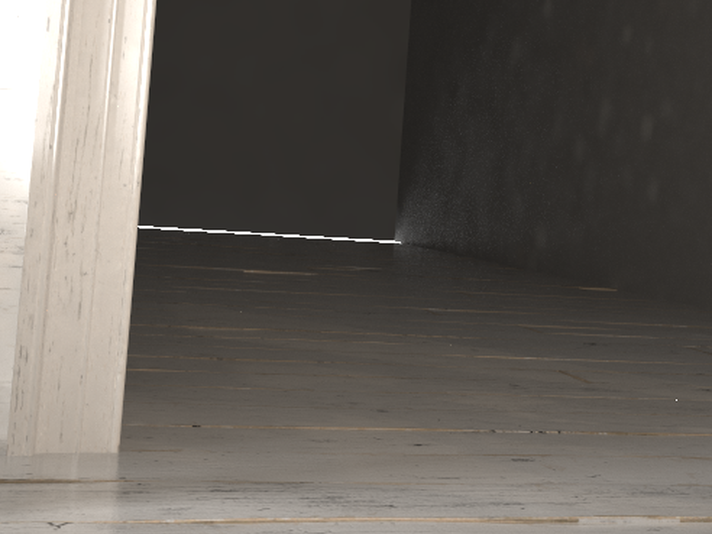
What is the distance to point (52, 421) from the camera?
1.56 m

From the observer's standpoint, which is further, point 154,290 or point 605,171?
point 605,171

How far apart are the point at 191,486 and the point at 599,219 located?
4002mm

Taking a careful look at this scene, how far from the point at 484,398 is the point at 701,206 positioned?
2540mm

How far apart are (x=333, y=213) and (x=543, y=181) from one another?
7.50ft

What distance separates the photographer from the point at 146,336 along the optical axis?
2675 mm

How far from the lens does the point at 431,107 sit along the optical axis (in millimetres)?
7364

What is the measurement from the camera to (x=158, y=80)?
24.6 feet

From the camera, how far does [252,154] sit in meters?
7.69

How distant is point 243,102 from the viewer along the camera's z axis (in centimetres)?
765

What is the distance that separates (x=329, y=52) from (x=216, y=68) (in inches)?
27.8

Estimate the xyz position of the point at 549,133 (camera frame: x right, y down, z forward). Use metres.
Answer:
(0.87, -0.60, 5.76)

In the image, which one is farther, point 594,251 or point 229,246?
point 229,246

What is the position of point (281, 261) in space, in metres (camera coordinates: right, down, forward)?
(-0.31, -0.03, 5.30)

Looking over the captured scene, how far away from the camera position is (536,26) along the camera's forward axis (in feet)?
19.5

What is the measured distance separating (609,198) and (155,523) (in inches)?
161

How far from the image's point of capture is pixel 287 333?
289cm

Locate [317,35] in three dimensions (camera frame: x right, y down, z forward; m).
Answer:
(-0.24, -1.41, 7.74)

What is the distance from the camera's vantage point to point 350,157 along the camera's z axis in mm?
7858

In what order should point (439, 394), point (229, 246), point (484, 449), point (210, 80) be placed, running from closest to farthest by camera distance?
point (484, 449) < point (439, 394) < point (229, 246) < point (210, 80)

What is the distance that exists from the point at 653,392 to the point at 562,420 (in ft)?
1.40

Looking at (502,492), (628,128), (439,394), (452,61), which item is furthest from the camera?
(452,61)

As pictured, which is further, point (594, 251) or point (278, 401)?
point (594, 251)
